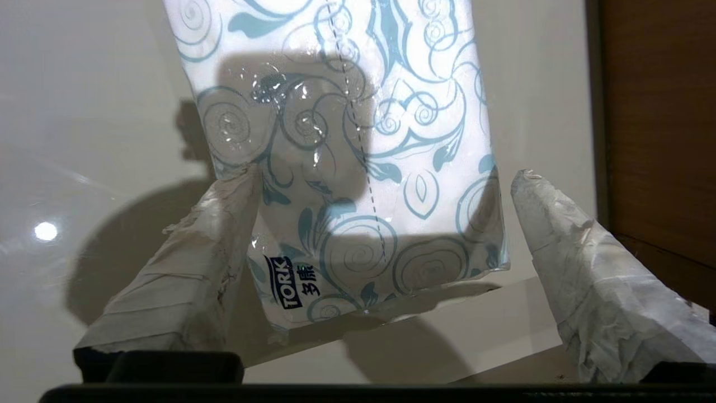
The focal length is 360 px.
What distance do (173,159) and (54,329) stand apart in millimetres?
92

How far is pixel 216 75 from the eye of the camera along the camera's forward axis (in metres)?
0.123

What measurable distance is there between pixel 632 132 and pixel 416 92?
0.104 m

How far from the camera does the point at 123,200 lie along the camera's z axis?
0.148 meters

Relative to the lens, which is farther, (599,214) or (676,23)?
(599,214)

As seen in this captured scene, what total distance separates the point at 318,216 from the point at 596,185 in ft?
0.466

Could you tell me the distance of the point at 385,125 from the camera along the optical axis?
0.134m

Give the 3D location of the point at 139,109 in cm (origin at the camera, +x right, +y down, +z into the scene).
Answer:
(-8.8, -3.7, 14.2)

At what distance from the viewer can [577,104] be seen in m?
0.168

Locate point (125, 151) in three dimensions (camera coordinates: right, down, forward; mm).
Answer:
(-95, -21, 144)

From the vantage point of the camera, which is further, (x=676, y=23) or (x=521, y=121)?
(x=521, y=121)

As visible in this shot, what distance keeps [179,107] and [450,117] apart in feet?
0.349

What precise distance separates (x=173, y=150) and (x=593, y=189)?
0.197 metres

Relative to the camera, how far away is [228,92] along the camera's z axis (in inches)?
4.90

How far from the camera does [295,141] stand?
0.424 ft

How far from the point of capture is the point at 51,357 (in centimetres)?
15.8

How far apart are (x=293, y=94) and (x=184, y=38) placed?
1.58 inches

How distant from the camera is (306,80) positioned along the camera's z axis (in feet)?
0.414

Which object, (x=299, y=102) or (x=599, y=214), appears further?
(x=599, y=214)

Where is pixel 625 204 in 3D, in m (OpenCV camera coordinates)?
(0.128, 0.000, 0.174)

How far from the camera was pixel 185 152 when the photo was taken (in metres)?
0.148
